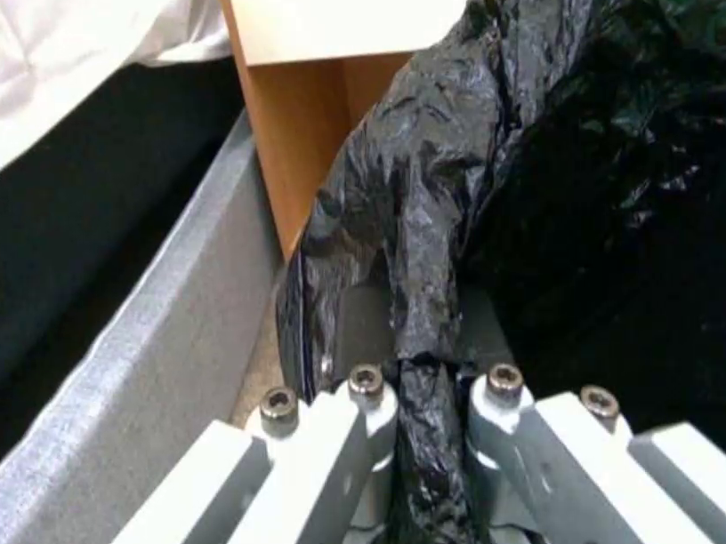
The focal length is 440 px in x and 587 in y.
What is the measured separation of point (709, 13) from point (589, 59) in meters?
0.040

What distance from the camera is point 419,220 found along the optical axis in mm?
107

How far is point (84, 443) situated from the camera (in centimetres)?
34.7

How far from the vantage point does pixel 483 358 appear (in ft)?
0.331

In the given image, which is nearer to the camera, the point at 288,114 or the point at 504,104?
the point at 504,104

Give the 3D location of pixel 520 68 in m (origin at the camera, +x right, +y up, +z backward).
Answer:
(0.044, 0.042, -0.120)

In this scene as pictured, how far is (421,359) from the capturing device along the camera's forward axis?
0.316 ft

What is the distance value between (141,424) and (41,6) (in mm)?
266

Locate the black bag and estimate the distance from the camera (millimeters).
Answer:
(439,227), 107 millimeters

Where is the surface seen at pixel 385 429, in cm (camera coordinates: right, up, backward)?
(0.5, -2.5, -9.0)

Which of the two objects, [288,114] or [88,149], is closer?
[88,149]

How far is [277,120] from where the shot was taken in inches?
23.13

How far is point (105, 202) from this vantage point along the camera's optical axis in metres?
0.414

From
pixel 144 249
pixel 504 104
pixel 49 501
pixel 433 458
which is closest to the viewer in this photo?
pixel 433 458

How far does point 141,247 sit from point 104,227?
0.050 m

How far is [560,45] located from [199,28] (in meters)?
0.502

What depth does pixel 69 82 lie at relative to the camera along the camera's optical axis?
0.336m

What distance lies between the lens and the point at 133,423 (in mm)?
393
